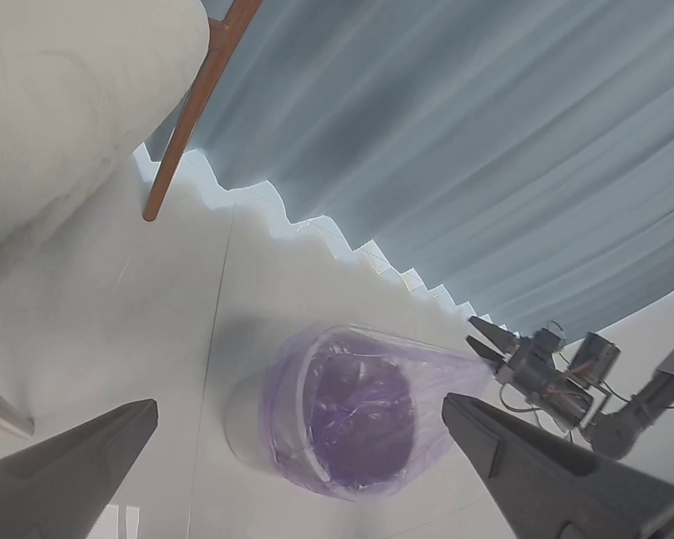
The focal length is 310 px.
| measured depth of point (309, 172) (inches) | 28.0 |
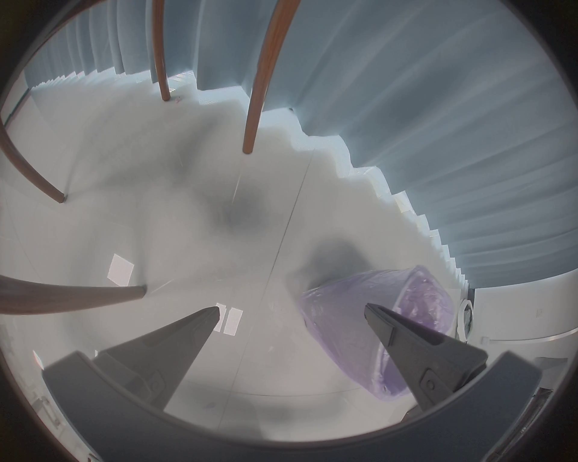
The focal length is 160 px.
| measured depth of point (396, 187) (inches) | 21.1 |
